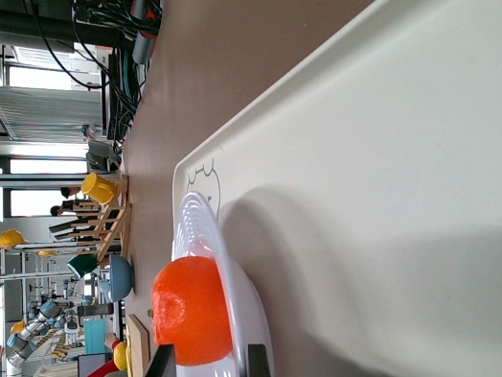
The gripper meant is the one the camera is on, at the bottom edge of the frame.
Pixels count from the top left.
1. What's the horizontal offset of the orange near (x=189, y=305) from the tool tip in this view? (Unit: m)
0.015 m to the left, roughly.
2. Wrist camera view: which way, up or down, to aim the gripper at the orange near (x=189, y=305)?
Should be up.
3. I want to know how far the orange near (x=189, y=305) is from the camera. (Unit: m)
Depth: 0.209 m.
